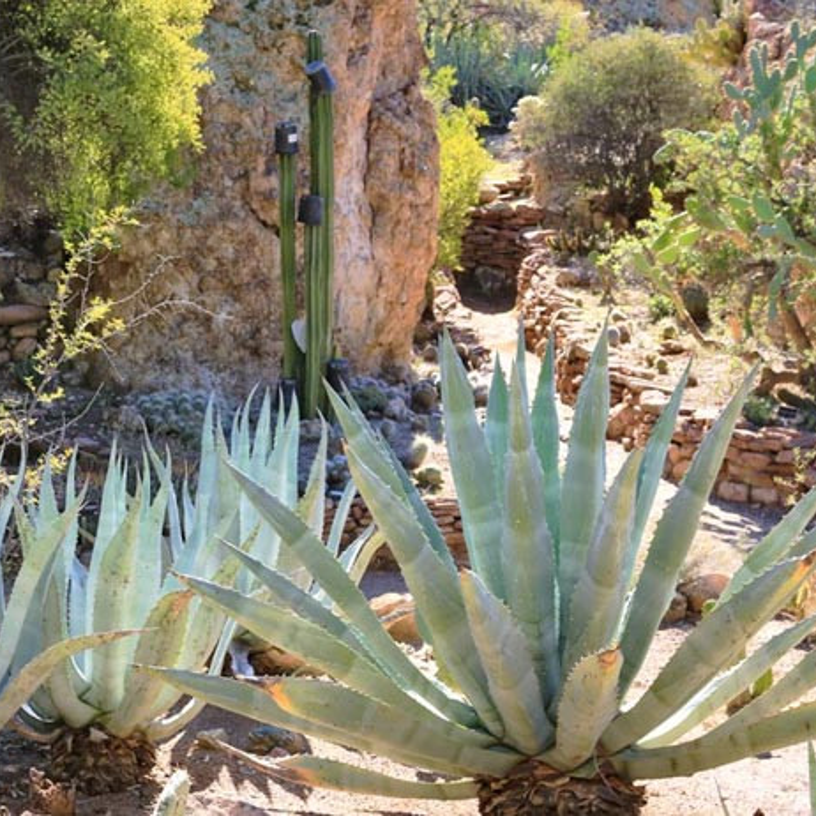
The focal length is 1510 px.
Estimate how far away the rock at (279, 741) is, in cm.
406.2
